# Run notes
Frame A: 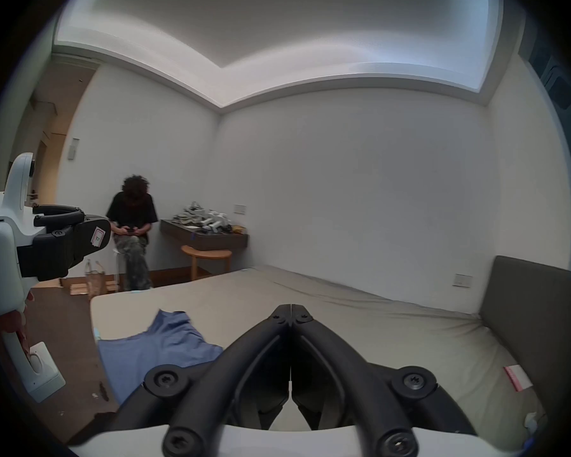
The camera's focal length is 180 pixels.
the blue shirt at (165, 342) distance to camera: 0.47 metres.
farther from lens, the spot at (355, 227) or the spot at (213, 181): The spot at (213, 181).
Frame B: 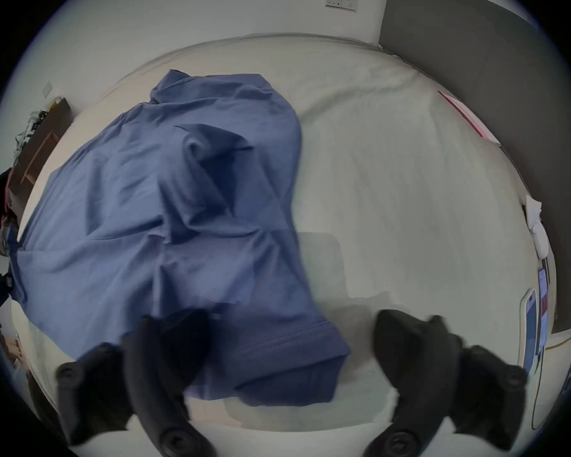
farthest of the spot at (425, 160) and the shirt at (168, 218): The spot at (425, 160).
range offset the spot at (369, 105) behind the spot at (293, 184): 0.06 metres.
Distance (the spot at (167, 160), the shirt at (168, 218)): 0.04 metres.
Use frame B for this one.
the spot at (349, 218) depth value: 0.12 metres.
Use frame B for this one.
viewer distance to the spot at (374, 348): 0.09 metres.
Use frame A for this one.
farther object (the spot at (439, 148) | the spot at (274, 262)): The spot at (274, 262).
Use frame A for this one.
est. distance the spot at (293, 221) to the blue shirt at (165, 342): 1.35 metres.
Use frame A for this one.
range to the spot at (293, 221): 1.63 metres.
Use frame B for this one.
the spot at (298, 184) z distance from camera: 0.13 metres.
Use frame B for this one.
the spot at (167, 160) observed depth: 0.09 metres.
